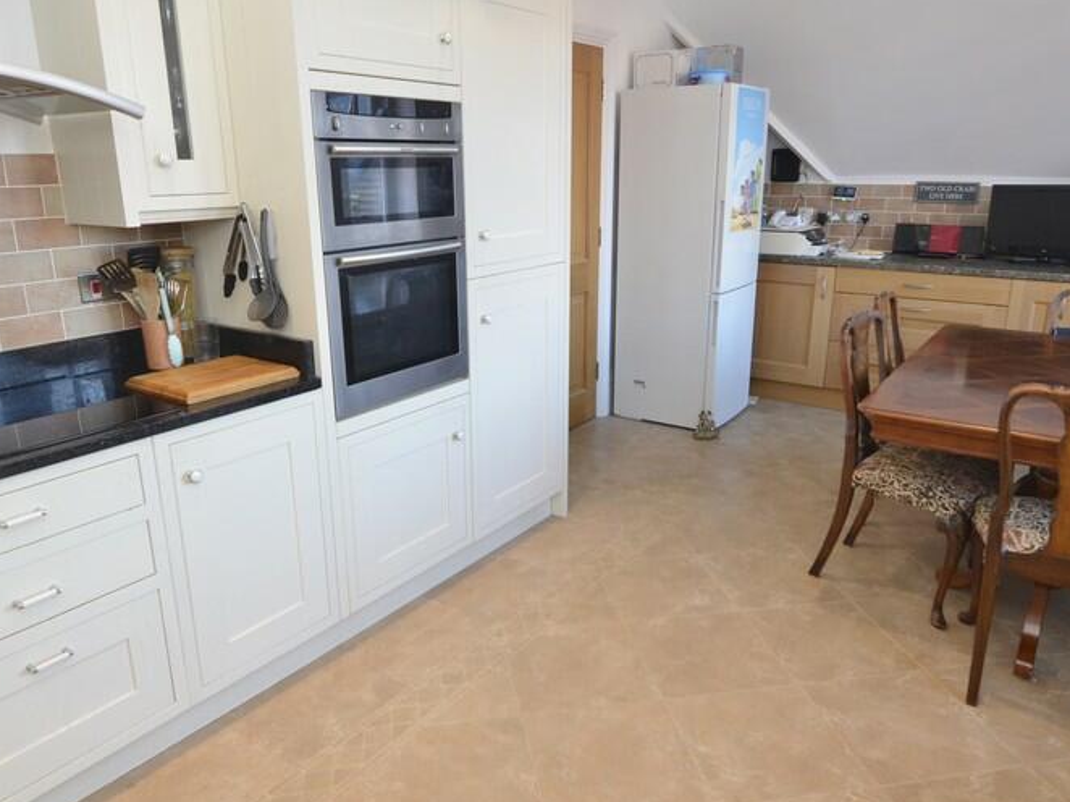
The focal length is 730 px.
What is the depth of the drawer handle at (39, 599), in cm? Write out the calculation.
Edge pixels: (12, 608), (61, 588)
True span ≈ 11.4 cm
Apparent span = √((61 − 12)² + (608 − 588)²) = 53 px
Distance from the camera = focal length × true span / apparent span = 730 × 11.4 / 53 = 157.0 cm
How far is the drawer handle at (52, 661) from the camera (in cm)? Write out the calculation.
Edge pixels: (25, 672), (74, 652)
True span ≈ 11.7 cm
Apparent span = √((74 − 25)² + (672 − 652)²) = 53 px
Distance from the camera = focal length × true span / apparent span = 730 × 11.7 / 53 = 161.2 cm
